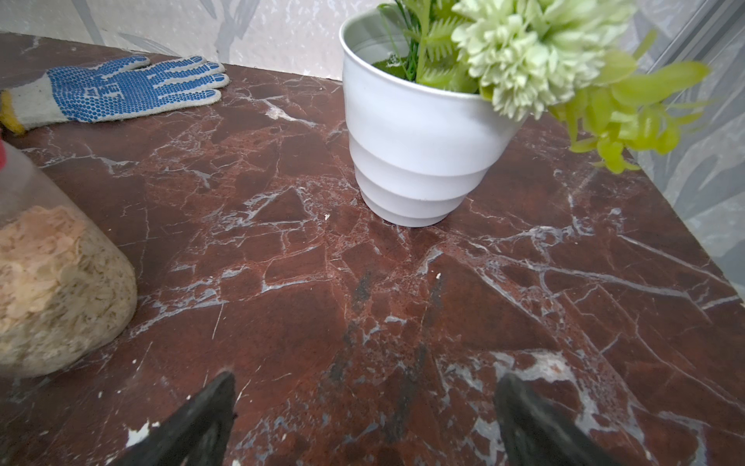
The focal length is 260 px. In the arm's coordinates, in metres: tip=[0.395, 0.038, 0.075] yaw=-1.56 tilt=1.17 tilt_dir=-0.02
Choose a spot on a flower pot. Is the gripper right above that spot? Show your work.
Flower pot: at (415, 161)
Going straight down, the gripper lands at: (356, 415)
Offset right in the picture ≈ 0.029 m
Offset up in the picture ≈ 0.111 m
Picture right, in the arm's axes = (cos(yaw), sin(yaw)) = (cos(-1.56), sin(-1.56)) = (0.011, -1.000)
Picture up, in the arm's axes = (-sin(yaw), cos(yaw)) = (1.000, 0.011)
Move = offset right · picture right + offset up · picture up = 0.029 · (0.011, -1.000) + 0.111 · (1.000, 0.011) = (0.111, -0.028) m
Goal = tip + move = (0.395, 0.038) + (0.111, -0.028) = (0.506, 0.010) m
Length of the move = √(0.111² + (-0.028)²) = 0.114 m
Lined up (within 0.02 m)? 0.114 ≥ 0.02, so no
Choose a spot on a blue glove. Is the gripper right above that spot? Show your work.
Blue glove: at (129, 89)
Going straight down, the gripper lands at: (356, 415)
Offset right in the picture ≈ -0.280 m
Offset up in the picture ≈ 0.302 m
Picture right, in the arm's axes = (cos(yaw), sin(yaw)) = (cos(-1.56), sin(-1.56)) = (0.011, -1.000)
Picture up, in the arm's axes = (-sin(yaw), cos(yaw)) = (1.000, 0.011)
Move = offset right · picture right + offset up · picture up = -0.280 · (0.011, -1.000) + 0.302 · (1.000, 0.011) = (0.299, 0.283) m
Goal = tip + move = (0.395, 0.038) + (0.299, 0.283) = (0.694, 0.321) m
Length of the move = √(0.299² + 0.283²) = 0.412 m
Lined up (within 0.02 m)? 0.412 ≥ 0.02, so no
